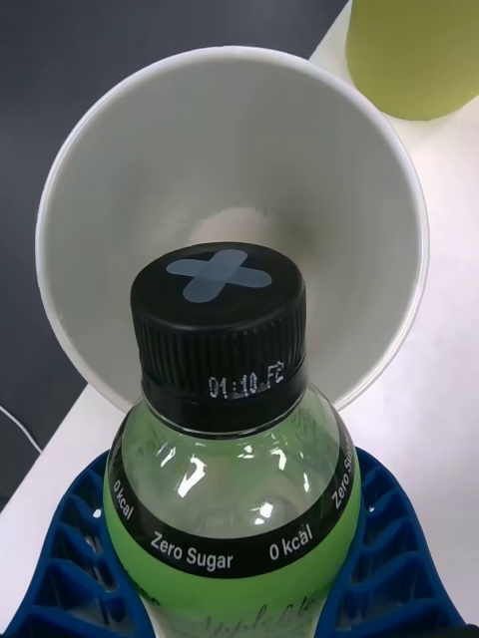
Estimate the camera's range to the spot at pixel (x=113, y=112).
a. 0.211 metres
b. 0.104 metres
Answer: a
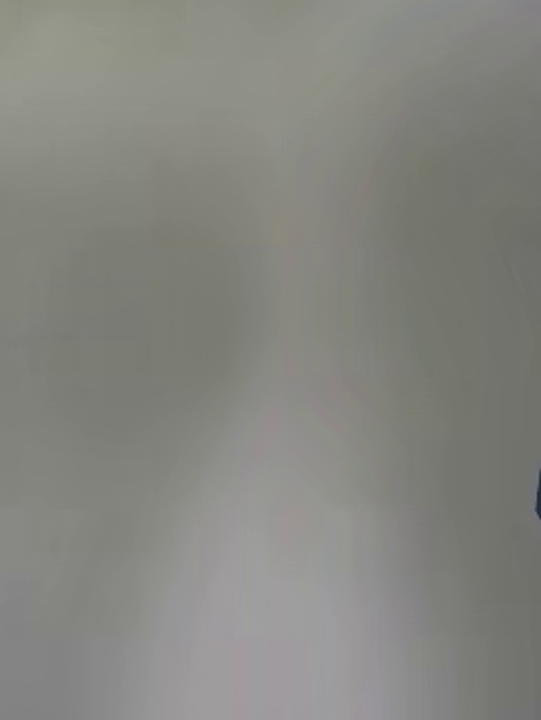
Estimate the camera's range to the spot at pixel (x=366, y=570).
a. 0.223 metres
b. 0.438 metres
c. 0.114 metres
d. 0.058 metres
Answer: b
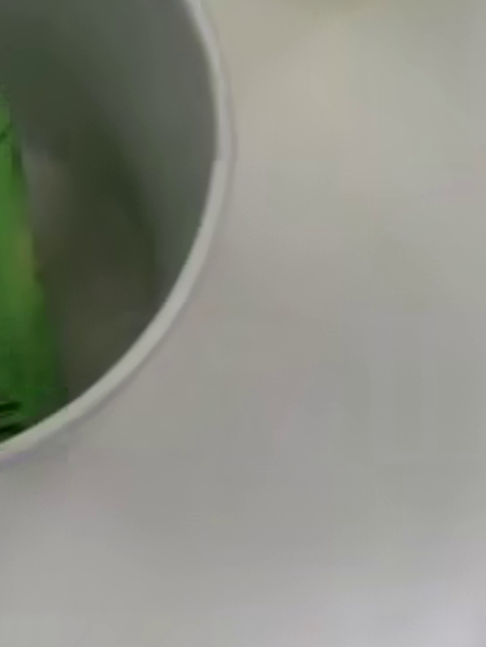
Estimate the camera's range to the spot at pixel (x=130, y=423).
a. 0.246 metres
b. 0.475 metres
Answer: b
